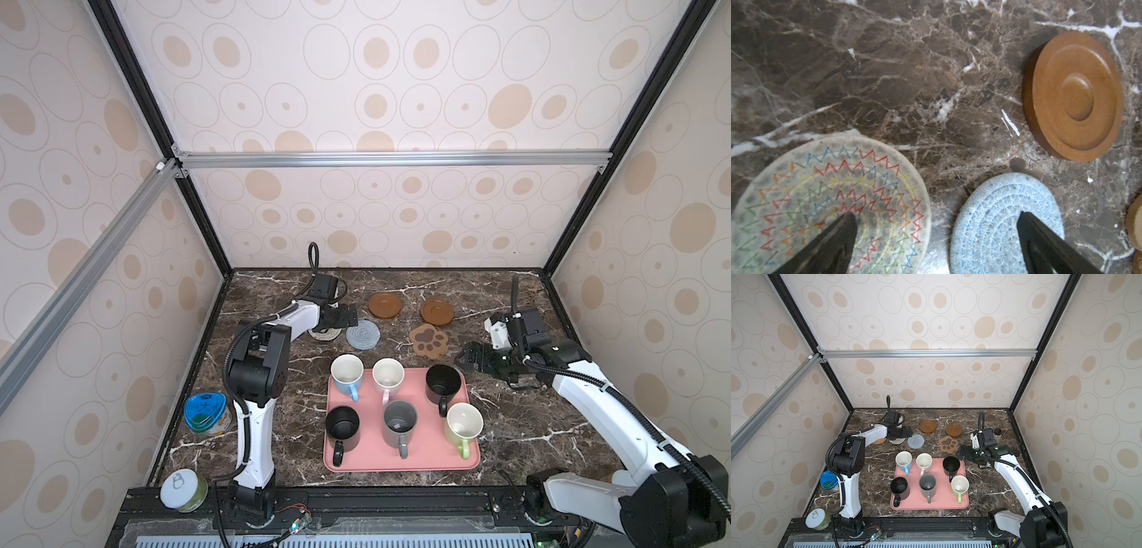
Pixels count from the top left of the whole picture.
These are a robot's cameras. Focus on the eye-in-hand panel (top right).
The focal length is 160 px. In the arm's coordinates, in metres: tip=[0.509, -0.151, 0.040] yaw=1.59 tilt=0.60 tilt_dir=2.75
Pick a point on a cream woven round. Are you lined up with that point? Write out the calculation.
Cream woven round: pixel (826, 200)
Going straight down, the gripper lands at: (929, 212)
Offset right in the picture ≈ -0.061 m
Offset up in the picture ≈ 0.013 m
Picture right, in the arm's axes = (cos(yaw), sin(yaw)) = (cos(1.59), sin(1.59)) = (-0.019, 1.000)
Picture up, in the arm's axes = (-sin(yaw), cos(yaw)) = (-1.000, -0.019)
Move = offset right · picture right + offset up · picture up = -0.061 · (-0.019, 1.000) + 0.013 · (-1.000, -0.019) = (-0.012, -0.061) m
New position = tip + move = (0.509, -0.151) + (-0.012, -0.061) = (0.497, -0.212) m
Distance to move = √((-0.012)² + (-0.061)²) = 0.062 m
Lined up (within 0.02 m)? 0.062 ≥ 0.02, so no
